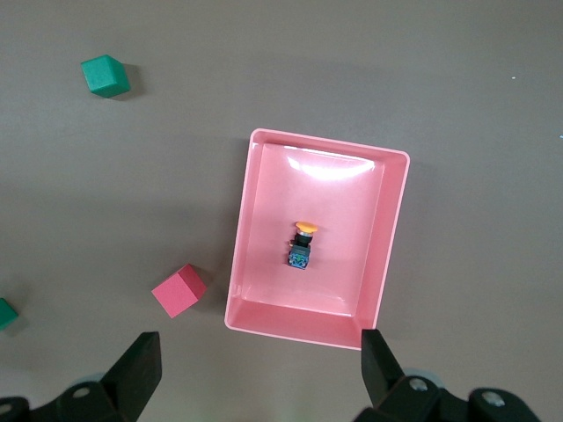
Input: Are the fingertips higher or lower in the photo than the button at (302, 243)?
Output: The fingertips are lower in the photo.
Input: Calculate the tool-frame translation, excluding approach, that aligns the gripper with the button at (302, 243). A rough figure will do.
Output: Shift 0.05 m right and 0.05 m down.
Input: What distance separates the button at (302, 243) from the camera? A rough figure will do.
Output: Close to 0.59 m.
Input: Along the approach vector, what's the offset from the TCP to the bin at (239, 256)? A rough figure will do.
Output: Around 0.40 m forward.
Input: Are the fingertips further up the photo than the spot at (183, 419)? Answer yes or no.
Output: Yes.
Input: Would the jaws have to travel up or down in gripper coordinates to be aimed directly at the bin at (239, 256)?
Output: It's down in the gripper's frame.
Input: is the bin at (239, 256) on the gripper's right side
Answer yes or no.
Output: No
